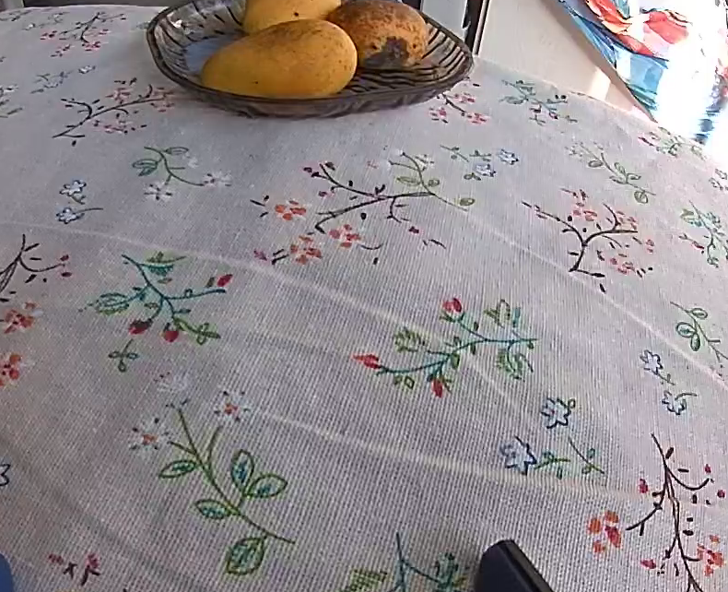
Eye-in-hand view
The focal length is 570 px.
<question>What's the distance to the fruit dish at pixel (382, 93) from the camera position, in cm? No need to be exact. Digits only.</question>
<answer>22</answer>
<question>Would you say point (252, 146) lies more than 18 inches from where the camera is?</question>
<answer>no</answer>
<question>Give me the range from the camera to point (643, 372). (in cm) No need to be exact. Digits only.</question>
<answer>15</answer>
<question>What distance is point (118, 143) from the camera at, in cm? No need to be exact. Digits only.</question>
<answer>20</answer>
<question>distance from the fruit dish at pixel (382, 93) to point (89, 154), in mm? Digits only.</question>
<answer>116</answer>
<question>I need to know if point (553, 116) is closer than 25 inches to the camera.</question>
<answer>yes</answer>
